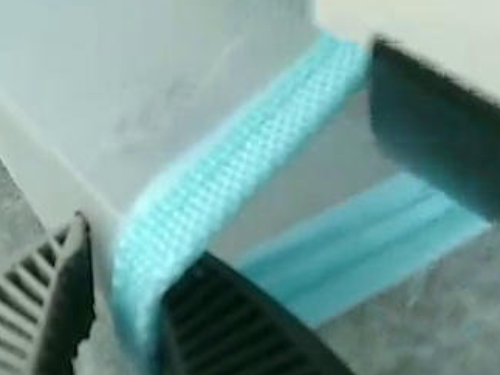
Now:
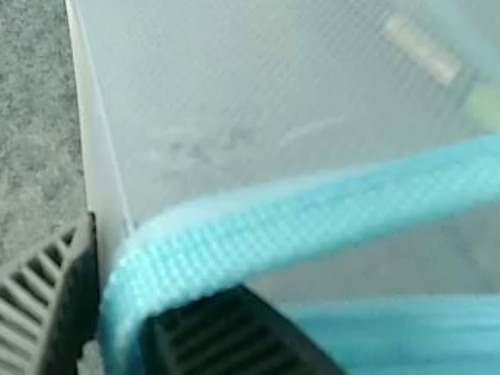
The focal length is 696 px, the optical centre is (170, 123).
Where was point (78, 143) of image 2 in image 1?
out of view
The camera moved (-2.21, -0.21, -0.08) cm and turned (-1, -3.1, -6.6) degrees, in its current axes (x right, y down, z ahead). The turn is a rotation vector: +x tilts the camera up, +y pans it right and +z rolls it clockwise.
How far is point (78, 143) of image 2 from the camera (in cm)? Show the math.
Same point in image 1: out of view, so can't triangulate
Depth ≈ 20.5 cm
